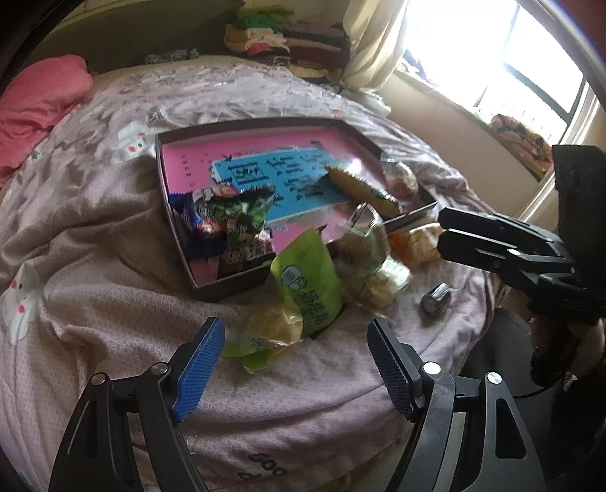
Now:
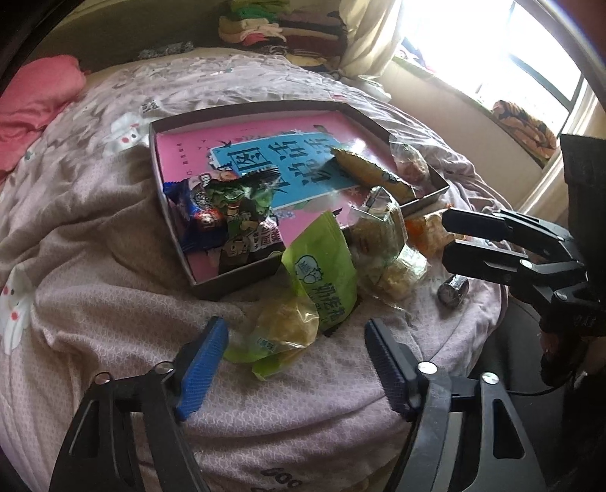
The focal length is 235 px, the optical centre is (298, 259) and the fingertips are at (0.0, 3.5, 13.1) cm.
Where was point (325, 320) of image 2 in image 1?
[310, 323]
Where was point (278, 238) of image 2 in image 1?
[271, 249]
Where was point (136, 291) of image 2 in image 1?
[143, 291]
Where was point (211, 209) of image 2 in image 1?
[212, 221]
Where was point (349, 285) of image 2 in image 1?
[332, 293]
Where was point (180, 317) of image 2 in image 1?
[183, 315]
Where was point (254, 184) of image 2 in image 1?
[251, 200]
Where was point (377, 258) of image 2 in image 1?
[360, 269]
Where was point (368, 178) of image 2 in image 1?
[358, 194]
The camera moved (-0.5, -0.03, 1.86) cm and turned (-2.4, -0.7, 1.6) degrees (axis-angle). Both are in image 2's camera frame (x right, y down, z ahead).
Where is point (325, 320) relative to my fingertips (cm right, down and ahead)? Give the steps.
Match in image 1: (310, 323)
Lens distortion: small
With the camera's turn undone = (310, 323) rotated by (2.4, 0.7, -1.6) degrees = (314, 312)
Parallax in x = 314 - 325 = -11 px
Pixels from centre = 314 - 298 = 16 px
Depth = (focal length * move right - pixels from centre * move ahead) / parallax = (235 * (-0.5) - 16 * 1.86) / (-11) = (-117.5 - 29.76) / (-11) = -147.26 / (-11) = 13.4 cm
Right of the camera: about 1.7 cm
Down from the camera: about 3.6 cm
Offset = (right, down, depth) - fingertips = (1.7, 3.6, 13.4) - (0.0, 3.5, 13.1) = (1.7, 0.1, 0.3) cm
Between the fingers? yes
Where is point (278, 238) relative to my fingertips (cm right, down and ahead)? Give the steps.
Match in image 1: (271, 249)
Lens distortion: small
With the camera's turn undone = (271, 249) rotated by (2.4, 0.7, -1.6) degrees = (273, 240)
Parallax in x = 273 - 278 = -5 px, too small to triangulate
Estimated depth: about 15.1 cm
Right of the camera = (x - centre x) * depth / focal length = (278 - 298) * 15.1 / 235 = -1.3 cm
Down from the camera = (y - centre y) * depth / focal length = (238 - 259) * 15.1 / 235 = -1.3 cm
Offset = (right, down, depth) - fingertips = (-1.3, -1.3, 15.1) - (0.0, 3.5, 13.1) = (-1.3, -4.8, 2.0) cm
Between the fingers? no
